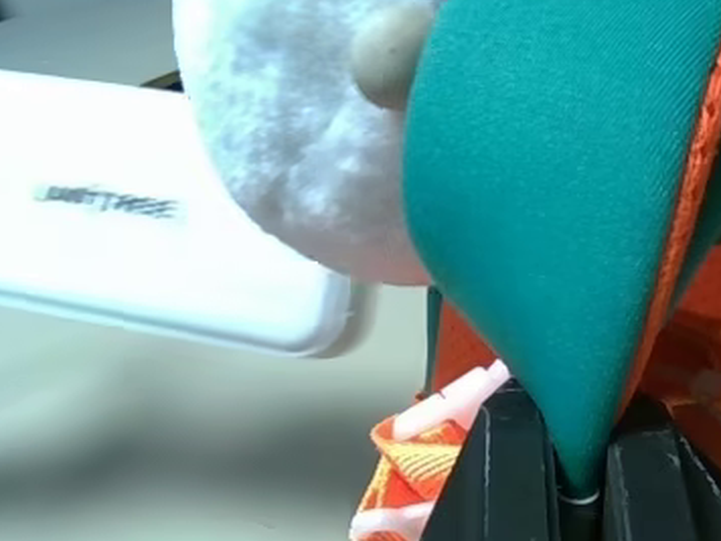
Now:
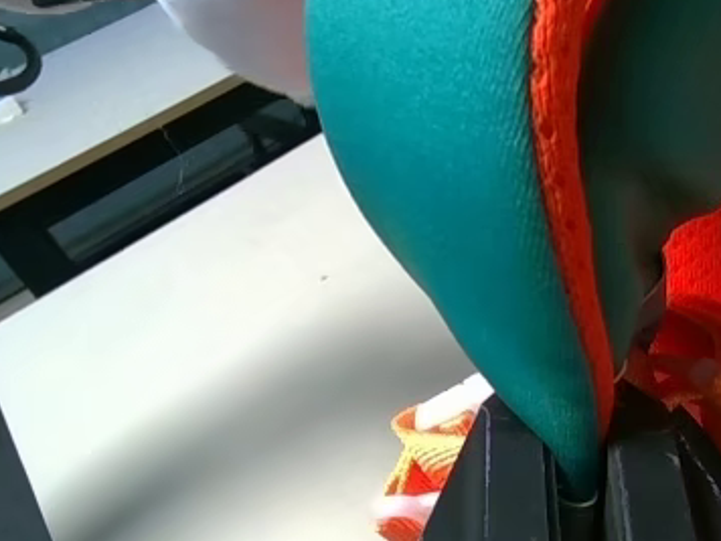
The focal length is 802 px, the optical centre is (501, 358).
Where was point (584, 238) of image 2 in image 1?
moved
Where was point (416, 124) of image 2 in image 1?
moved
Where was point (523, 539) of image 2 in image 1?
on the gripper
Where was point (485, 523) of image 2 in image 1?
on the gripper
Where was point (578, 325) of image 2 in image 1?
moved
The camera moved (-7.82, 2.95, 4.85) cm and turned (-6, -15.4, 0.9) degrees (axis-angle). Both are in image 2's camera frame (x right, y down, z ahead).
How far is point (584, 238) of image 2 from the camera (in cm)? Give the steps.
Match in image 1: it moved, so can't triangulate
Depth ≈ 8.7 cm
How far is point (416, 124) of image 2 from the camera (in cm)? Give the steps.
Match in image 1: it moved, so can't triangulate
Depth ≈ 8.7 cm
